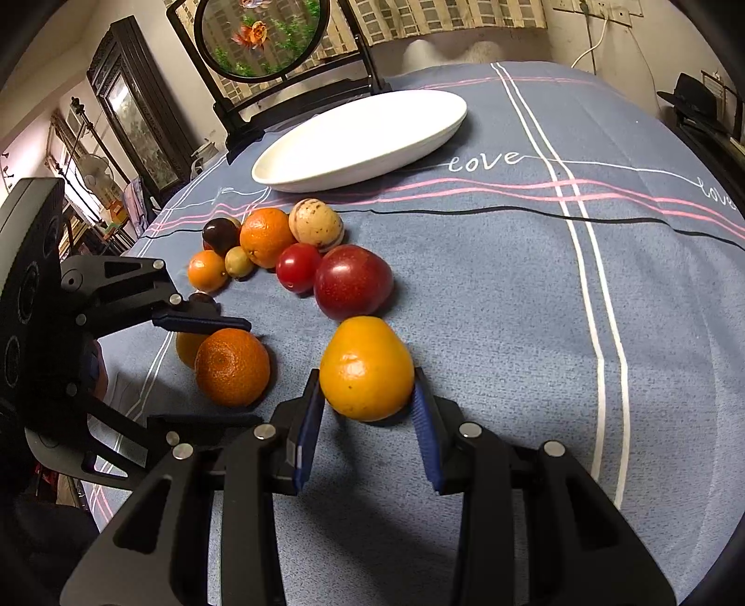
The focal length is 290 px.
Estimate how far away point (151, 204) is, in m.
1.497
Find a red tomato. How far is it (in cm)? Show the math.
Location: (298, 261)
Edge pixels: (289, 290), (305, 243)
Size in the image = √((305 - 289)² + (290 - 243)²) = 50 px
Actual size ≈ 3.1 cm
Depth = focal length · actual size / size in the image = 290 · 3.1 / 50 = 18.0 cm
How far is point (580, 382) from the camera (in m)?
0.094
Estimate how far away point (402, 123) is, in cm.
30.1
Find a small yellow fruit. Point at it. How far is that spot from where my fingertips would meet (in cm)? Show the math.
Where the fingertips would meet: at (371, 383), depth ≈ 12.9 cm
Small yellow fruit: at (366, 379), depth ≈ 9.7 cm
Forward = object depth - fingertip depth = 9.7 - 12.9 = -3.2 cm
Right of the fingertips ≈ -0.2 cm
Down from the fingertips ≈ -1.1 cm
Distance = √(forward² + right² + down²) = √((-3.2)² + (-0.2)² + (-1.1)²) = 3.4 cm
